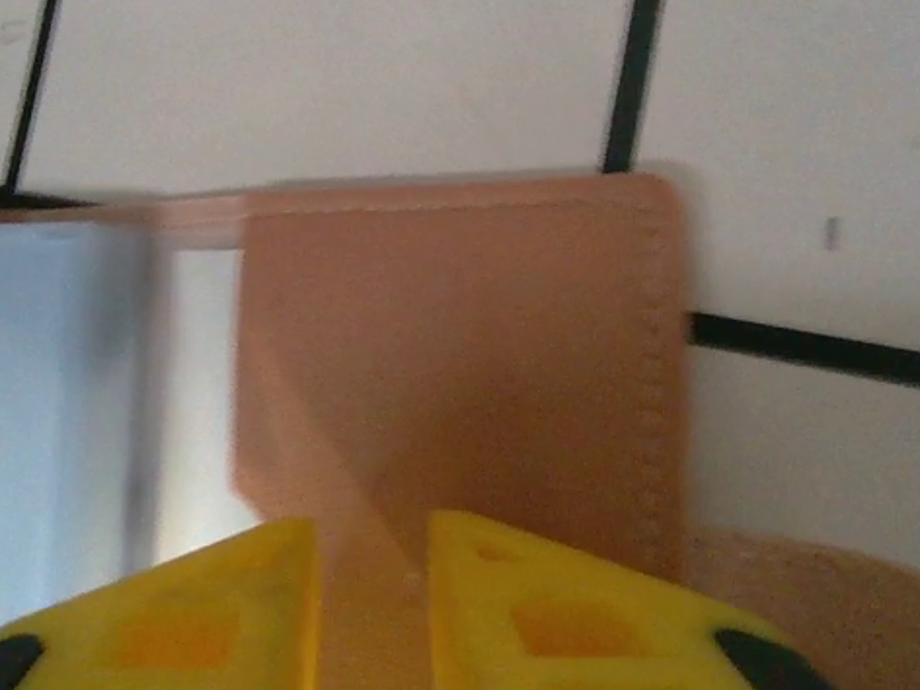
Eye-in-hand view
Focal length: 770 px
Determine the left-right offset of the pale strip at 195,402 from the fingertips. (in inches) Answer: 1.0 in left
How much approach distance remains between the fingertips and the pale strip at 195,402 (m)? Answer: 0.026 m
